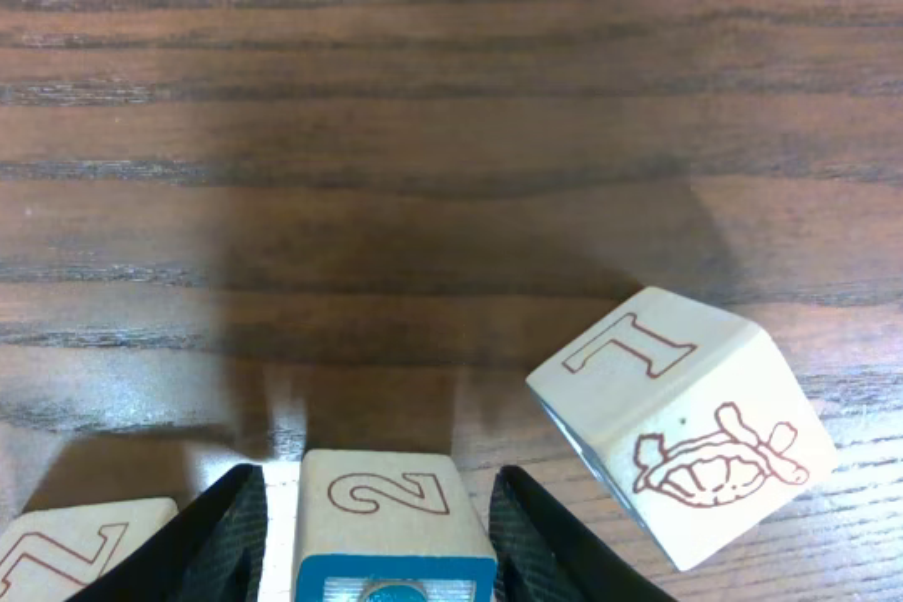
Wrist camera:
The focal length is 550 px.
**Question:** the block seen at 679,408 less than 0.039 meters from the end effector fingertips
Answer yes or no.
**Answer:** No

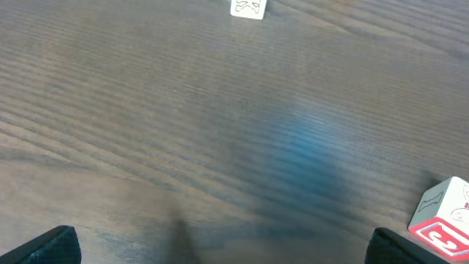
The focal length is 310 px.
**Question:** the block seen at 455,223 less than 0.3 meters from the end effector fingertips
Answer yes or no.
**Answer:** Yes

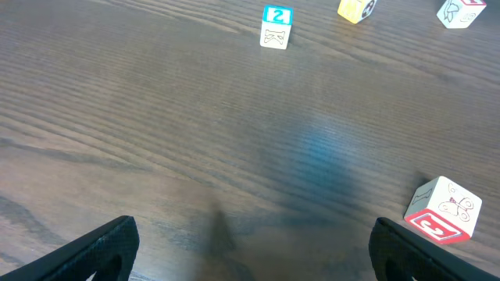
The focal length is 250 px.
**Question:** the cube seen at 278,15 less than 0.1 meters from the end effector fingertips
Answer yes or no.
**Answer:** No

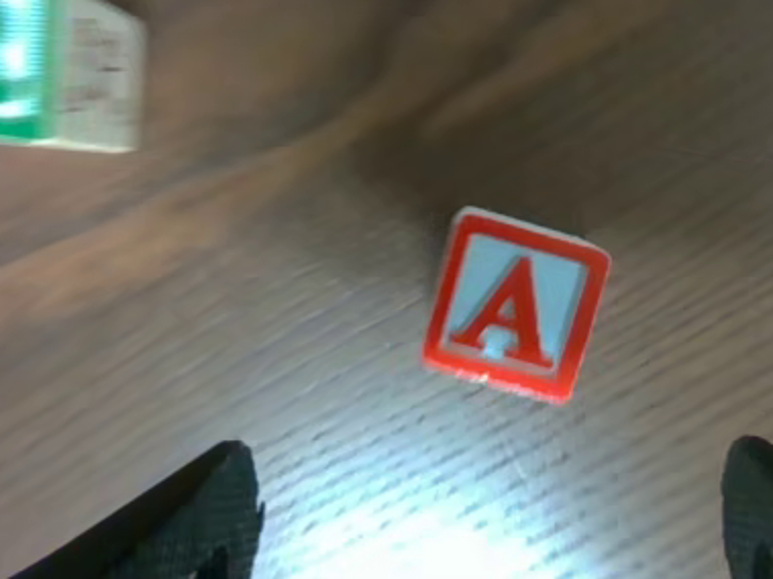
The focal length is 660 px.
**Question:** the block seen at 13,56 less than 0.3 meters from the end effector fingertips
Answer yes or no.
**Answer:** Yes

